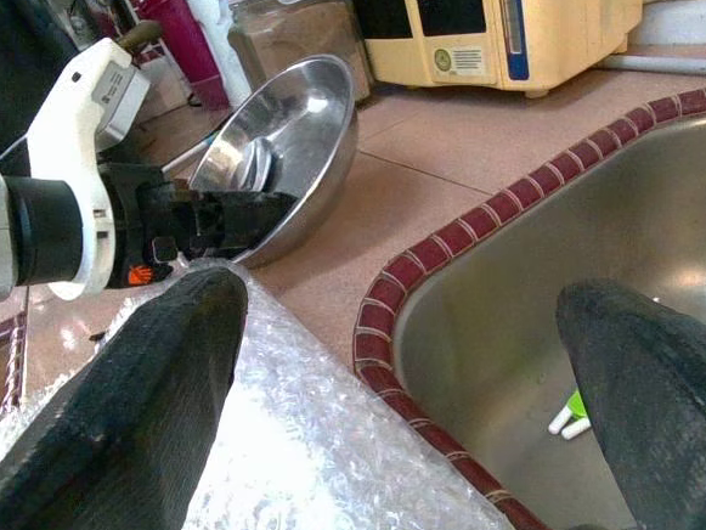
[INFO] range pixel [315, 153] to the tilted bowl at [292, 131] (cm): 4.0
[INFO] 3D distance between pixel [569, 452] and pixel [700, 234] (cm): 18.5
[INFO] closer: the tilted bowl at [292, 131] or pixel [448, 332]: pixel [448, 332]
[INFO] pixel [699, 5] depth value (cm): 37.7
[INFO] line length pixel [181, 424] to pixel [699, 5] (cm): 48.5
